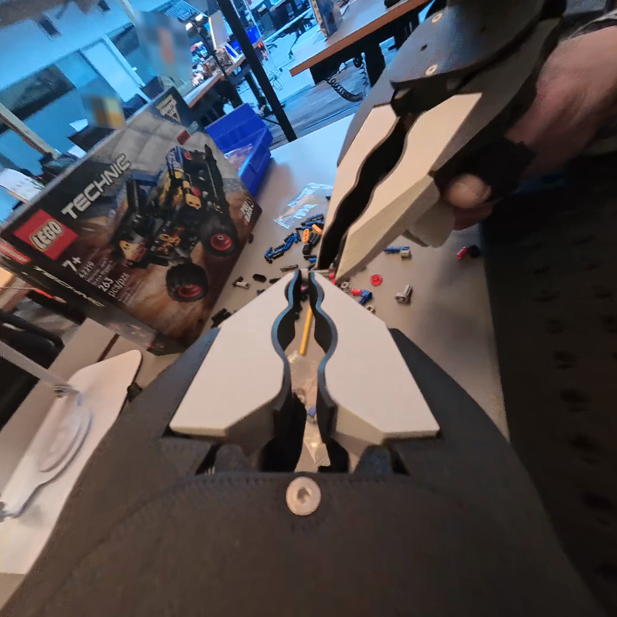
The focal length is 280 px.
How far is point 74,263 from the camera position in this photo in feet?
0.781

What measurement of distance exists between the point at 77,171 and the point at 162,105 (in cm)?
13.9

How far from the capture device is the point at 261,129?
1.830 feet

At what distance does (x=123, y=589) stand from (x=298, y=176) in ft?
1.669

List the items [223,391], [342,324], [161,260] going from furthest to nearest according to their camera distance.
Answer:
[161,260] → [342,324] → [223,391]

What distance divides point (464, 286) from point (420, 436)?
0.187m

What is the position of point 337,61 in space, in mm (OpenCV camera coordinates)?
(140, -1203, 1334)

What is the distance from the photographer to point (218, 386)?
75 mm

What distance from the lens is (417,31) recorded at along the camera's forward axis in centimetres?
15.8

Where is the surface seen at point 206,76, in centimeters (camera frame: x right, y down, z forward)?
(-98.8, -223.8, 263.5)

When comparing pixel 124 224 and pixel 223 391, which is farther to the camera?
pixel 124 224

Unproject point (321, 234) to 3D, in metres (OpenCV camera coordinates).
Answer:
(0.016, -0.090, 0.337)

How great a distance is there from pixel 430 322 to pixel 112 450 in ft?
0.677

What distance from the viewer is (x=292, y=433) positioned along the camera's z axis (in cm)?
20.8

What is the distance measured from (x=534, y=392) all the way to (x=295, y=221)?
0.327 meters

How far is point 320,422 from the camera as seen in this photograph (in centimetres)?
7.8

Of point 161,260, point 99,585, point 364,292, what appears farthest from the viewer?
point 161,260

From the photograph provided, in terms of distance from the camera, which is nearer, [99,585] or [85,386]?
[99,585]

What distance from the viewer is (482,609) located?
39mm

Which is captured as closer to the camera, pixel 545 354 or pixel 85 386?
pixel 545 354

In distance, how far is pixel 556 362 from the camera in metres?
0.148

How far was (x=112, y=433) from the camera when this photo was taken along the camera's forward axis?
63 mm

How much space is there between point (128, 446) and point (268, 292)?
0.225ft
